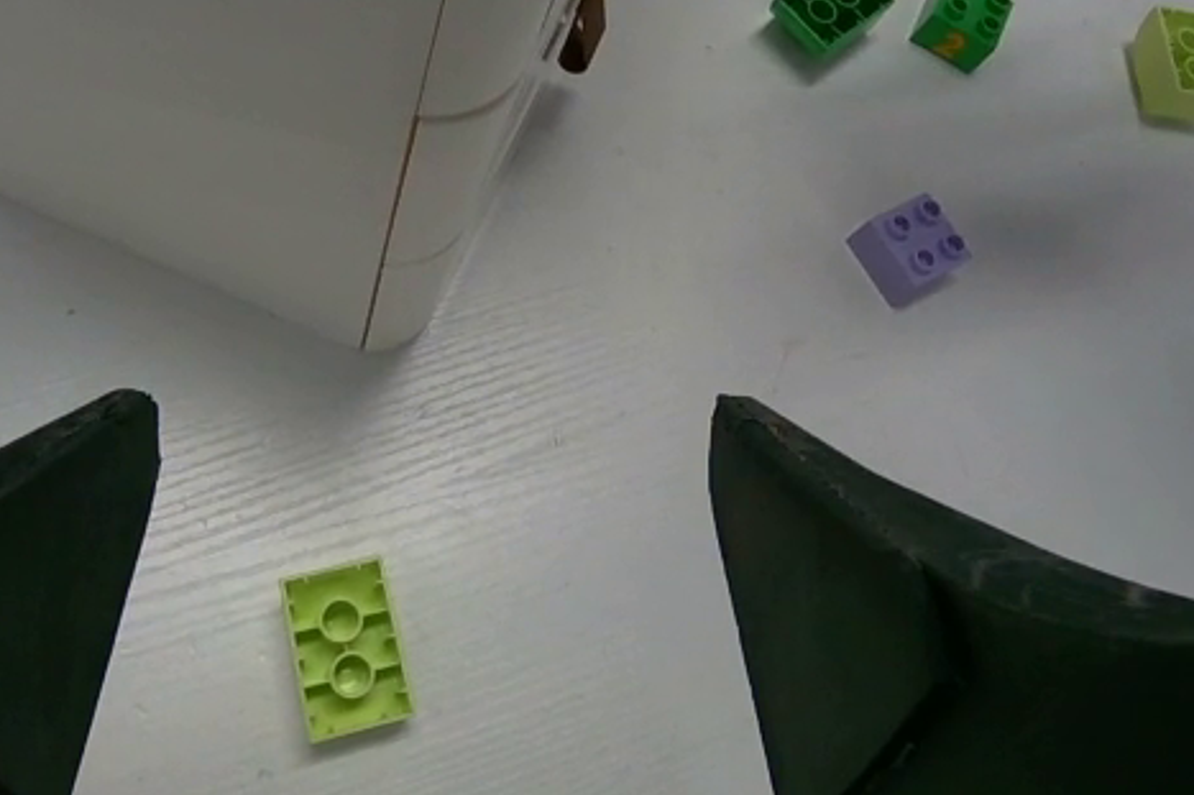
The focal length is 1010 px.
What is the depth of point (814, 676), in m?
0.104
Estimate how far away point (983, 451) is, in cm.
38.1
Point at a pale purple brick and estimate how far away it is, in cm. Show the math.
Position in the image: (906, 249)
Edges: (868, 275), (947, 223)
Apparent size = sqrt((947 - 868)^2 + (275 - 223)^2) = 95 px
Physical size ≈ 3.6 cm
Distance from the camera = focal length * physical size / apparent size = 1010 * 3.6 / 95 = 38.3 cm
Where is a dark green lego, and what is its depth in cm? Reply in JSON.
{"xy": [837, 1], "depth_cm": 42.6}
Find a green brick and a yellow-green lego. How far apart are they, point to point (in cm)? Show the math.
Green brick: pixel (338, 612), depth ≈ 30.5 cm
Yellow-green lego: pixel (1185, 77), depth ≈ 44.6 cm
Difference in the image plane ≈ 41.1 cm
Depth difference = 44.6 - 30.5 = 14.1 cm
Total distance = sqrt(difference in the image plane^2 + depth difference^2) = sqrt(41.1^2 + 14.1^2) = 43.5 cm
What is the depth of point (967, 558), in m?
0.084
